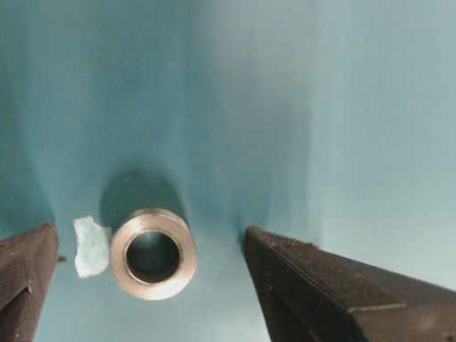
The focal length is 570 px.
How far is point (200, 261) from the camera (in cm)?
17.2
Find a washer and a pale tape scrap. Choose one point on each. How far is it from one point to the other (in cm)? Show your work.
Washer: at (153, 253), depth: about 16.9 cm
Pale tape scrap: at (90, 246), depth: about 16.9 cm
Difference in the image plane: about 1.9 cm
Depth difference = 16.9 - 16.9 = 0.0 cm
Total distance = sqrt(difference in the image plane^2 + depth difference^2) = sqrt(1.9^2 + 0.0^2) = 1.9 cm
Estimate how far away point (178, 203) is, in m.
0.168
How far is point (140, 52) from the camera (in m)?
0.161
